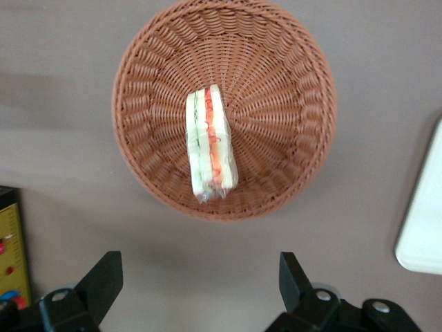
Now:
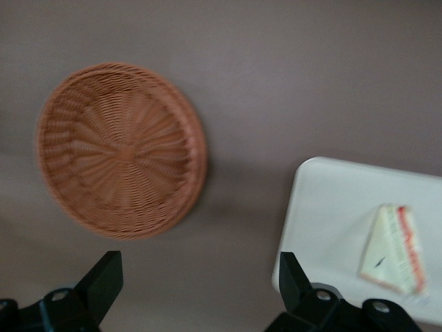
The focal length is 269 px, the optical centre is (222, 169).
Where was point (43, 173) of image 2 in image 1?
[123, 149]
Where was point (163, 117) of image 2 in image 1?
[267, 69]
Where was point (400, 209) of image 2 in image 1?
out of view
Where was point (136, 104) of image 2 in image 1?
[232, 53]
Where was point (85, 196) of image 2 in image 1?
[170, 174]
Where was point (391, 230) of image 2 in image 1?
out of view
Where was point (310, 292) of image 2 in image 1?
on the gripper
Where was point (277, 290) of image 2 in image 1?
[396, 269]
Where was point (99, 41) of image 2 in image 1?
out of view
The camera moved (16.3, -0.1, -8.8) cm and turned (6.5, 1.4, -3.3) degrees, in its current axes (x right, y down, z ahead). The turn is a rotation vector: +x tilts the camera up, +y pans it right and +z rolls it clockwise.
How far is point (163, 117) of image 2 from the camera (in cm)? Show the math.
Match in image 1: (267, 69)
Lens distortion: small
Corrected for the turn = (267, 69) rotated by (-6.5, -1.4, 3.3) degrees = (263, 105)
Disparity in x = 263 − 163 = 100 px
Pixels from centre = 263 − 222 = 41 px
Depth = (focal length × move right − pixels from centre × move ahead) / disparity = (269 × 16.3 − 41 × (-8.8)) / 100 = (4384.7 − (-360.8)) / 100 = 4745.5 / 100 = 47.5 cm
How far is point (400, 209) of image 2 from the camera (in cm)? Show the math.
Match in image 1: out of view, so can't triangulate
Estimated depth ≈ 46.7 cm
